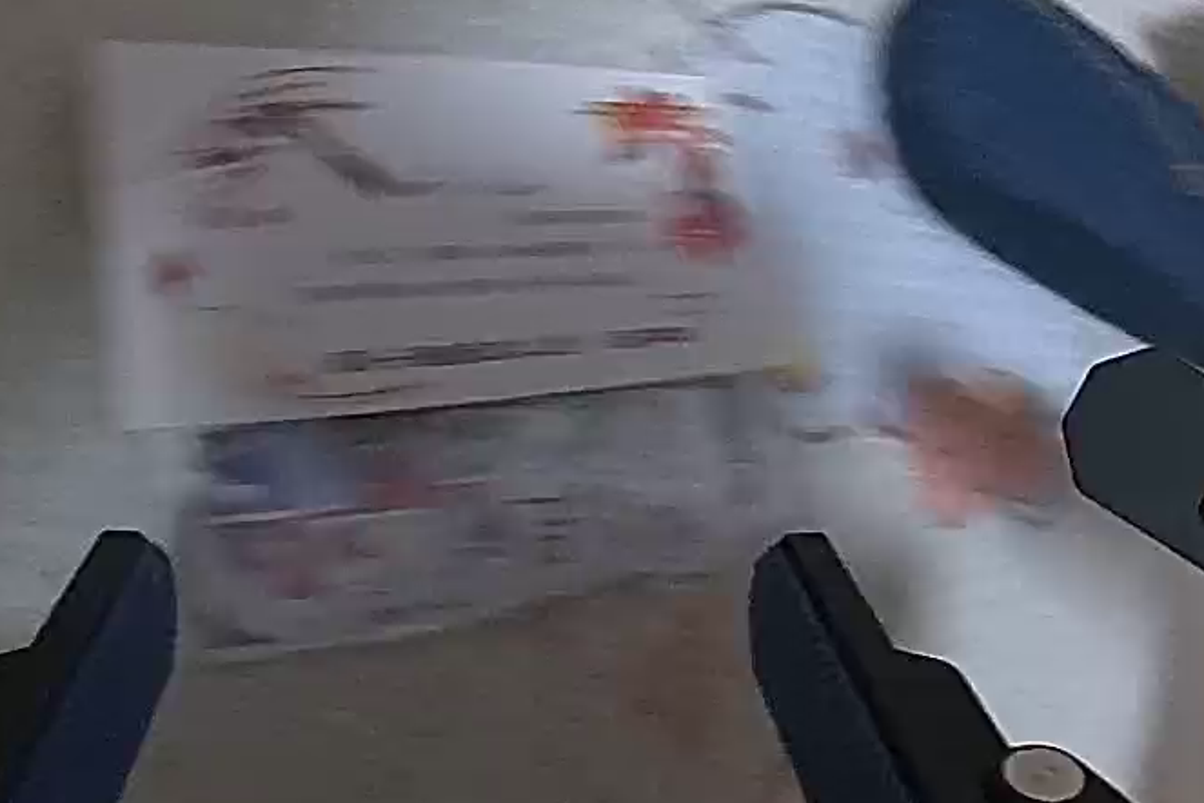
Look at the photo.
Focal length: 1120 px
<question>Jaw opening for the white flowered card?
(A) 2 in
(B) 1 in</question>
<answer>A</answer>
